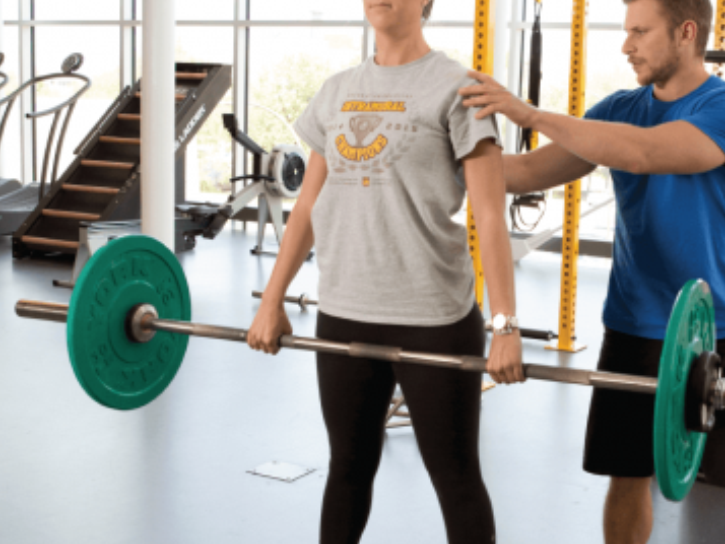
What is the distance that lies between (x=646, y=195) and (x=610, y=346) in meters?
0.33

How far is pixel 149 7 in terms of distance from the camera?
578cm

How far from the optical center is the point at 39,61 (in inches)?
440

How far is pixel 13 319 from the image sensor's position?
5.73 meters

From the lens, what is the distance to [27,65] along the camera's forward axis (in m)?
11.3

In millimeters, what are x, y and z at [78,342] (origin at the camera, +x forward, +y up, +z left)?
(2049, -128, 515)

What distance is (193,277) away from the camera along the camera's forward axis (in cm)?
725

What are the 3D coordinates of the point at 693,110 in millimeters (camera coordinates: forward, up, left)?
(2075, 312, -639)

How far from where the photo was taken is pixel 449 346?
78.6 inches

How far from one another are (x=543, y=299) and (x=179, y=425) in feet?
10.8

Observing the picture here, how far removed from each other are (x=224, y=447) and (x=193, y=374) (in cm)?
103

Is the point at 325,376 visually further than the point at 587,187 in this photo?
No

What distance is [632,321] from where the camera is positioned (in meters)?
2.21

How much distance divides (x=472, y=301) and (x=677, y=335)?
0.46m

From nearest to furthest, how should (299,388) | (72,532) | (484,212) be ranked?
(484,212) < (72,532) < (299,388)

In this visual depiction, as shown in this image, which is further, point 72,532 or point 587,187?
point 587,187

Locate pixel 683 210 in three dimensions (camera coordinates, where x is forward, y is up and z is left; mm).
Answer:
(2117, 122, -631)

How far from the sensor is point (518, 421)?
4134 millimetres

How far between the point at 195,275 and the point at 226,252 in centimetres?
115

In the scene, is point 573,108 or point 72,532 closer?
point 72,532

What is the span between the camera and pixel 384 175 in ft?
6.56

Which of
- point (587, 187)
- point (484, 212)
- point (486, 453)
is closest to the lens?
point (484, 212)

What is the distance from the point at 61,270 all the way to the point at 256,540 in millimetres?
4778
